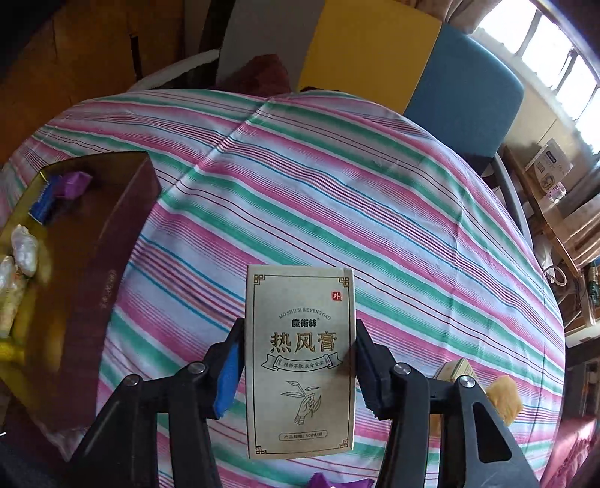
Which has the lower depth value, point [218, 78] or point [116, 269]?
point [116, 269]

How much distance separates the camera from point [303, 345]?
9.6 cm

distance camera point [304, 196]
25.1 cm

How far is point [372, 247] from me, looking through this camera?
24.0 cm

What is the depth value of point [317, 172]?
27.0 cm

Tell me how far into the scene point [483, 325] sits, measured from the camera.
22.5 cm

what is distance between point [317, 172] and point [372, 247]
11.4 cm

